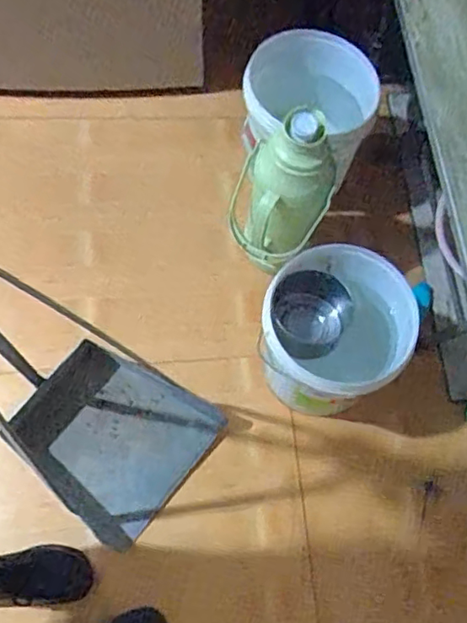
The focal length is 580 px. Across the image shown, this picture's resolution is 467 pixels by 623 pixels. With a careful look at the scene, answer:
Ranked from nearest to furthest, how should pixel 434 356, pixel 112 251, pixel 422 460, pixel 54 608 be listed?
pixel 54 608 → pixel 422 460 → pixel 434 356 → pixel 112 251

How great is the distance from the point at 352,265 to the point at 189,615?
703mm

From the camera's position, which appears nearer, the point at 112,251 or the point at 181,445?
the point at 181,445

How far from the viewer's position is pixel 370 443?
3.804ft

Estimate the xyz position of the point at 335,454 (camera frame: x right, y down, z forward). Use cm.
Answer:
(20.8, 29.1, 114.1)

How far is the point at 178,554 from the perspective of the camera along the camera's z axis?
106.2cm

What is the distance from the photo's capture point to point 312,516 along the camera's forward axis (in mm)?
1085

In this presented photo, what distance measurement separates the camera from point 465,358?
1.23 metres

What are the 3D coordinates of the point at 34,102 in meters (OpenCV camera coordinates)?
(-0.459, -0.483, 1.478)

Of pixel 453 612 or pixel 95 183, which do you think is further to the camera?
pixel 95 183

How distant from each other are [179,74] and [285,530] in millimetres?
1165

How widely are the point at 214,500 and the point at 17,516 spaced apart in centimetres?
36.1

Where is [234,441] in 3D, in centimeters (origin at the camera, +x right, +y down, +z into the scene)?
(0.3, 26.0, 114.3)

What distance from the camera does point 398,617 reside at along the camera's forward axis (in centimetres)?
102.6

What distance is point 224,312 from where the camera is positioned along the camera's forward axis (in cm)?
126.7

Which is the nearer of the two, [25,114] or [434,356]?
[434,356]

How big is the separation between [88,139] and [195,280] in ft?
1.45

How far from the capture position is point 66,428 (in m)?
1.14

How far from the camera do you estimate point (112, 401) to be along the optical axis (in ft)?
3.80

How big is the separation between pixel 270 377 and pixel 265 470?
0.19m

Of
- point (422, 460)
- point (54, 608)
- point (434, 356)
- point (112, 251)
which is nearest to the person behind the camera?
point (54, 608)

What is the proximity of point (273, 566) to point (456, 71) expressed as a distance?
907mm

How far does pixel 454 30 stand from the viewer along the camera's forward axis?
34.85 inches
